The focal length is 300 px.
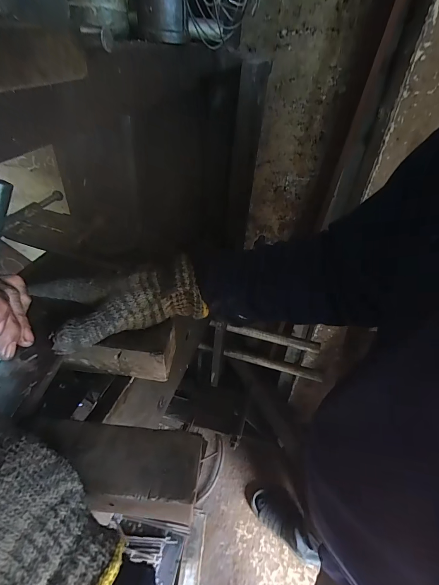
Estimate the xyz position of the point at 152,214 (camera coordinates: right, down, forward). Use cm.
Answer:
(-15.9, -18.9, 72.4)

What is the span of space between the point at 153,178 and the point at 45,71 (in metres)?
0.518

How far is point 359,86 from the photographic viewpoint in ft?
2.140

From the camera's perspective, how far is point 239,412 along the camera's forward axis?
40.77 inches

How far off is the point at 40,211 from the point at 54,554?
0.536 metres

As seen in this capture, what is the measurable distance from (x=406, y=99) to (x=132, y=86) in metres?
0.453

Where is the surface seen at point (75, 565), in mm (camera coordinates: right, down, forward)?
(-75, 142, 166)

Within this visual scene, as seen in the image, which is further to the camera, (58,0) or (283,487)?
(283,487)

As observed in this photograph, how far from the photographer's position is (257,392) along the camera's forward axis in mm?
1063

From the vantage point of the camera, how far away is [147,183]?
658 mm

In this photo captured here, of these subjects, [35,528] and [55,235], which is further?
[55,235]

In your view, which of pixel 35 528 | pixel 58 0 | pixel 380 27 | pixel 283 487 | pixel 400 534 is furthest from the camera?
pixel 283 487

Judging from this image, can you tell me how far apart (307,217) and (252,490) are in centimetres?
98.5

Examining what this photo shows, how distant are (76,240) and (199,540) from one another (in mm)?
1013

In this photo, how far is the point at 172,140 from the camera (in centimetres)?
55.2

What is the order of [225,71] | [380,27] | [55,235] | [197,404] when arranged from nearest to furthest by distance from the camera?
[225,71]
[55,235]
[380,27]
[197,404]

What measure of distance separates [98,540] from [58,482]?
42 mm

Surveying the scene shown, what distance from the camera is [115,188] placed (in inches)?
26.49

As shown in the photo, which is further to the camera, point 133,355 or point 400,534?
point 133,355

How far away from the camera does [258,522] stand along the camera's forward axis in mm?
1051

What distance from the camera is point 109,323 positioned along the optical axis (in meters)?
0.300

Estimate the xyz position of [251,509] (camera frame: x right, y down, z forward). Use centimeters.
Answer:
(11.3, 75.3, 108.2)

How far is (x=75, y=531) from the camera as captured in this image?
178mm
